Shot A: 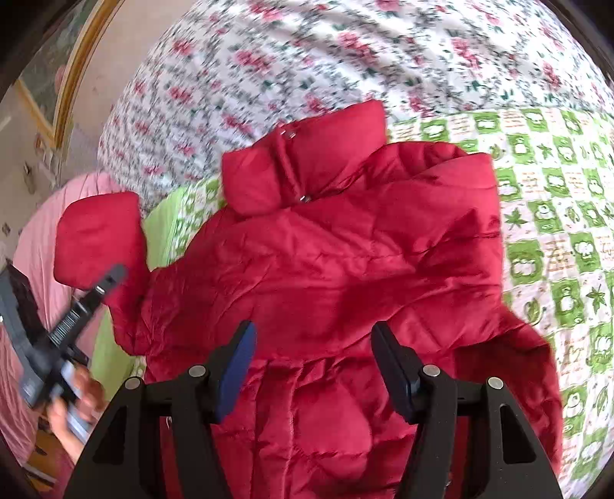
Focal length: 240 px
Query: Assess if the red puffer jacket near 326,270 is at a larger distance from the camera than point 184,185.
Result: No
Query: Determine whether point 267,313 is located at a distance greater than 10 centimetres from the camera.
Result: Yes
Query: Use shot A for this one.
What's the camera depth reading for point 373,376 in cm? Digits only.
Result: 15.6
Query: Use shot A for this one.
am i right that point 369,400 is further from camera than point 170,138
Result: No
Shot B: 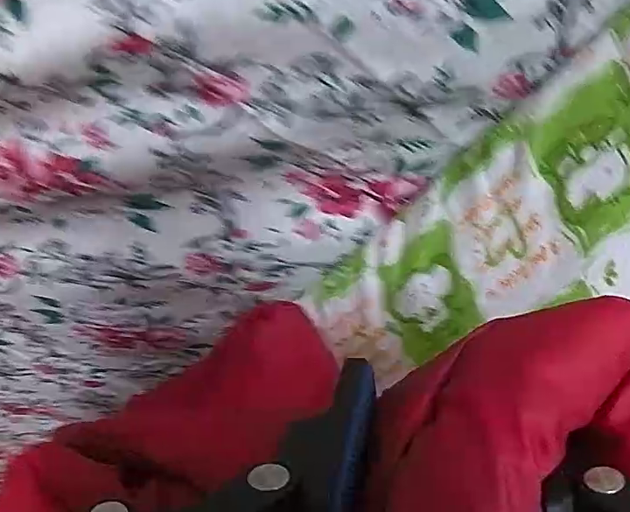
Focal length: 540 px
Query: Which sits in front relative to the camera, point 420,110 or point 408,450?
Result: point 408,450
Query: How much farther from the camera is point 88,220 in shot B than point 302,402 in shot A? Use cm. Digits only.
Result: 4.6
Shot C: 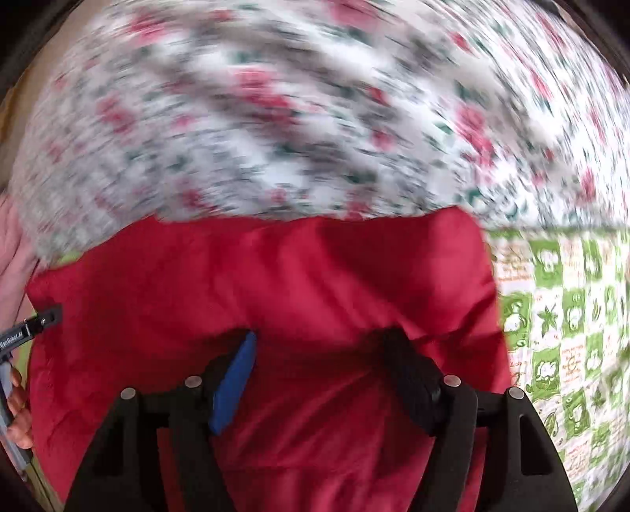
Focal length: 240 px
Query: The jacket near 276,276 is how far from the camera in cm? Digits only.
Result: 11.2
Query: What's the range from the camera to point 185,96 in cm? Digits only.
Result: 12.2
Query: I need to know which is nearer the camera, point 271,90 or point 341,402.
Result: point 341,402
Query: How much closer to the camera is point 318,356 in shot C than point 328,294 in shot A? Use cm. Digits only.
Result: 9.0
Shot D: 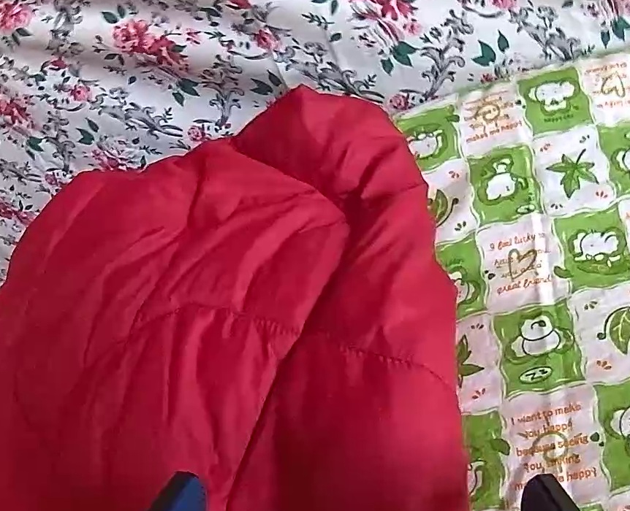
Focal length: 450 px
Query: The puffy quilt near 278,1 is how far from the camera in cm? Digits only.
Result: 24.6
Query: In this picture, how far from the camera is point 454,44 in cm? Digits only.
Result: 25.5
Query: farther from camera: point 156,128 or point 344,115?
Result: point 156,128
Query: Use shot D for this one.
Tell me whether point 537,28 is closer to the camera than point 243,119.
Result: Yes
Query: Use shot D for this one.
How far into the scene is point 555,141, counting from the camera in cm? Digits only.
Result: 22.2
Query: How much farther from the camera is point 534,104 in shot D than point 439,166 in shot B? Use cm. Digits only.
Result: 3.6
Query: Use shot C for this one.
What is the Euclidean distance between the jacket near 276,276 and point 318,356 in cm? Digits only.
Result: 4.4
